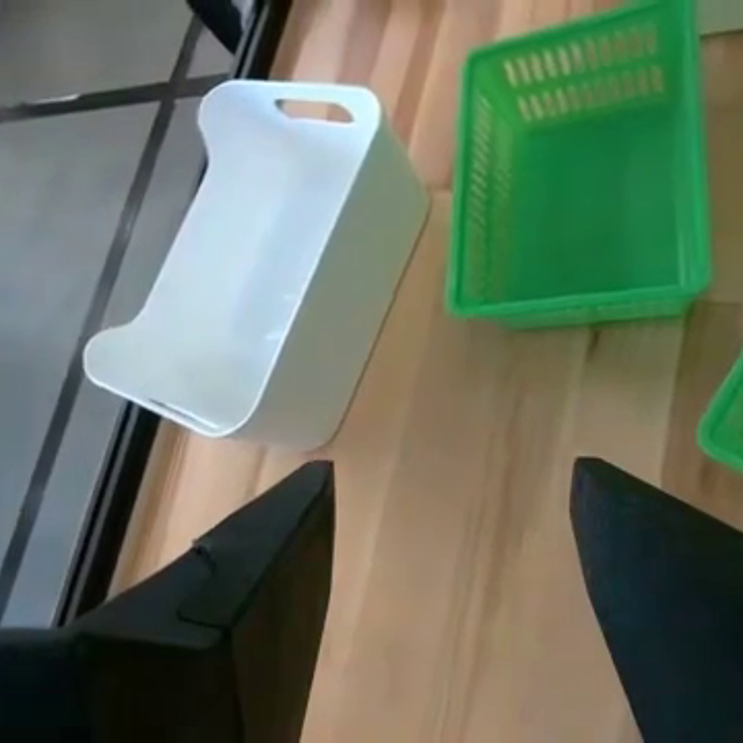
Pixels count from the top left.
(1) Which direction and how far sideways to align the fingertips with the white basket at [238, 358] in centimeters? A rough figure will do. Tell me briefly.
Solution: From here, 12 centimetres left.
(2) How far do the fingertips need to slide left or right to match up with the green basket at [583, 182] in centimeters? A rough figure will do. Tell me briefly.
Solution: Roughly 9 centimetres right for the green basket at [583, 182].
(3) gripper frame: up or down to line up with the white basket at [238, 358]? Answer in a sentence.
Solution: In the end effector's frame, pointing straight at the white basket at [238, 358] requires the gripper to move down.
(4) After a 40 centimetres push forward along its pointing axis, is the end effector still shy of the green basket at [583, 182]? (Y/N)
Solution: N
